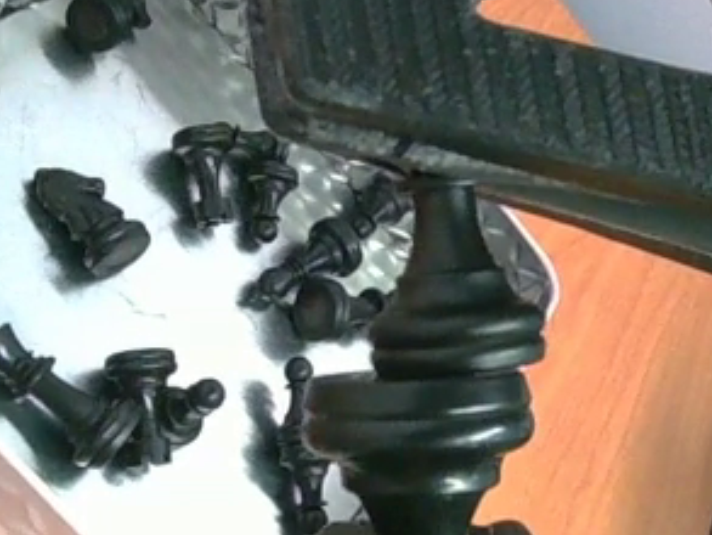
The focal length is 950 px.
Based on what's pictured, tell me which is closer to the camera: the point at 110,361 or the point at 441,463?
the point at 441,463

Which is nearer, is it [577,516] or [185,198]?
[185,198]

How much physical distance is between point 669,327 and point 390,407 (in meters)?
0.379

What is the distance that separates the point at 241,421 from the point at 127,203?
0.069m

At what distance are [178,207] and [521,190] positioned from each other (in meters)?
0.206

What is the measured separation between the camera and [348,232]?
29.5 centimetres

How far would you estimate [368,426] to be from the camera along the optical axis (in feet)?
0.271

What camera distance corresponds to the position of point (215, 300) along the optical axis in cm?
27.6

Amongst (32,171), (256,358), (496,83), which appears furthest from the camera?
(256,358)

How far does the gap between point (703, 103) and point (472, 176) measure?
0.020m

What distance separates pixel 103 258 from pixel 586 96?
189 millimetres

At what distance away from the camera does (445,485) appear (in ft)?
0.275

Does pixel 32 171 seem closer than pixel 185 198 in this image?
Yes

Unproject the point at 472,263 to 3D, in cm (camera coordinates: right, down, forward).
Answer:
(1.1, 0.0, 8.6)

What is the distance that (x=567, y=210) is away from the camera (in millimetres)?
92

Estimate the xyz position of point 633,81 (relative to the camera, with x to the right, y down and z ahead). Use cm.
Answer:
(2.2, -1.5, 7.4)

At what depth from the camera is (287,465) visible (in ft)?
0.852

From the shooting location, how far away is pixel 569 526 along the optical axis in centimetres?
33.3

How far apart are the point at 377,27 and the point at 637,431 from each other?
0.340 meters

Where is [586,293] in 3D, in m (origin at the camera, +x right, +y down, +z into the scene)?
(0.099, 0.011, 0.402)

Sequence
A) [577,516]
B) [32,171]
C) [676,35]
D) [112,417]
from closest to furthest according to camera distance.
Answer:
[112,417] → [32,171] → [577,516] → [676,35]

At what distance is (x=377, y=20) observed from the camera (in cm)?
7.4

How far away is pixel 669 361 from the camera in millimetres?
421
